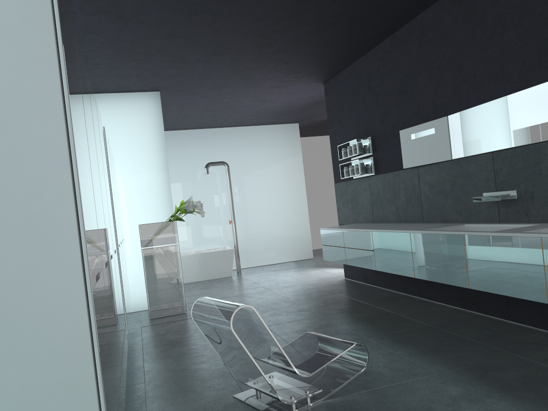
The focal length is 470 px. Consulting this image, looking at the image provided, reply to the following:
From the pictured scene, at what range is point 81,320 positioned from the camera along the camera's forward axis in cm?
189

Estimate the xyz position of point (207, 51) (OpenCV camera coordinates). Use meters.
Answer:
(-0.93, -2.29, 6.59)

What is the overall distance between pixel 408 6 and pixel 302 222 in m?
7.85

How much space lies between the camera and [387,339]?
505 cm

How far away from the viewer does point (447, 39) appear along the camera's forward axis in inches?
223

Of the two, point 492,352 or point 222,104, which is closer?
point 492,352

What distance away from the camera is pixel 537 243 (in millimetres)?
3791

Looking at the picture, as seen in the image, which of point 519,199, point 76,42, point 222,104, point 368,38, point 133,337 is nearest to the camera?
point 76,42

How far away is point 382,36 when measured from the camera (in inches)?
267

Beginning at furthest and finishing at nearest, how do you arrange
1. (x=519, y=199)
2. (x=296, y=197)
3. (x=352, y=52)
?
(x=296, y=197), (x=352, y=52), (x=519, y=199)

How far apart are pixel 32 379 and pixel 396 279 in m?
6.26

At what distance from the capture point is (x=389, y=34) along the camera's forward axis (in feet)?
22.1

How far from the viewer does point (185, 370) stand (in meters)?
4.75

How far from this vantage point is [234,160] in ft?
41.3

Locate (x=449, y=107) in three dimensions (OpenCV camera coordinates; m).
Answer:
(2.13, -1.31, 5.74)

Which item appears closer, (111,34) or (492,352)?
(492,352)

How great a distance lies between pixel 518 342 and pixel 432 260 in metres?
1.14

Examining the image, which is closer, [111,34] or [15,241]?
[15,241]

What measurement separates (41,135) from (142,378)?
11.2 ft

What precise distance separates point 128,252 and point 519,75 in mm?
6333

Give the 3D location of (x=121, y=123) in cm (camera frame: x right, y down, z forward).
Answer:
(-261, -159, 813)

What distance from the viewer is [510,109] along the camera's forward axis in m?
4.80

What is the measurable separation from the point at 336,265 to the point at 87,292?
9641 millimetres
